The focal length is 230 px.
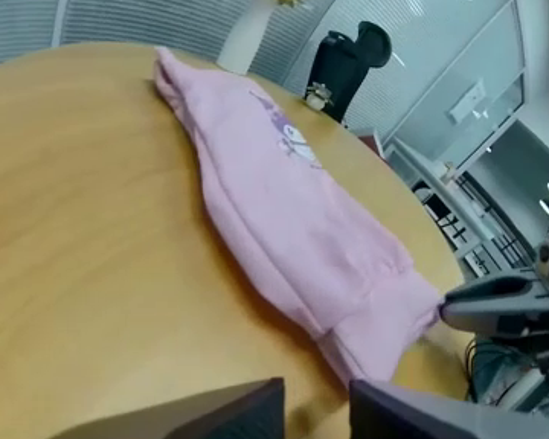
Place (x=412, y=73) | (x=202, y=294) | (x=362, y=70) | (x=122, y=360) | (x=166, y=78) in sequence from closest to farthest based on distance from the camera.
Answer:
(x=122, y=360), (x=202, y=294), (x=166, y=78), (x=362, y=70), (x=412, y=73)

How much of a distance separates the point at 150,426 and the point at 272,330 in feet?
0.312

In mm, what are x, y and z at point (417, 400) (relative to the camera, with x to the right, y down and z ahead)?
(52, 67, 59)

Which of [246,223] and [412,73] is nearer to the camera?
[246,223]

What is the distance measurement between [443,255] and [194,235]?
46.9 cm

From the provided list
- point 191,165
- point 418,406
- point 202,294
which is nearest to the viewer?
point 418,406

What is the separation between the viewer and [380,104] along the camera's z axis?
1.561m

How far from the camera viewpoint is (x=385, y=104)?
1.567 m

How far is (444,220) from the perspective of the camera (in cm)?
191.8

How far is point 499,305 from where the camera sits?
0.417 feet

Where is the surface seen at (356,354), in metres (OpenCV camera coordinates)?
(0.049, 0.083, 0.120)

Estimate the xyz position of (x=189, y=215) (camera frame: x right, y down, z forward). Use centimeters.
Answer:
(-6.6, -0.4, 18.1)

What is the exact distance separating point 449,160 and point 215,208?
11.344ft

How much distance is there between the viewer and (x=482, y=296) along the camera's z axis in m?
0.163

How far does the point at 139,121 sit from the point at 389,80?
1.720m

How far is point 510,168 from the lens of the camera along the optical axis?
2509 millimetres

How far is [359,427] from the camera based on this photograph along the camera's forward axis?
0.073 meters

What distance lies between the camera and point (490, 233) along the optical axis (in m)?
1.134

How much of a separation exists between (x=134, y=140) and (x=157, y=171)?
0.183 ft

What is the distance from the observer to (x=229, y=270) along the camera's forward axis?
6.21 inches

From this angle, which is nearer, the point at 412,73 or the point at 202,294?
the point at 202,294

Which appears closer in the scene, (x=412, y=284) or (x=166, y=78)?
(x=412, y=284)

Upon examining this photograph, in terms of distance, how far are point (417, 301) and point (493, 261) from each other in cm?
423.4
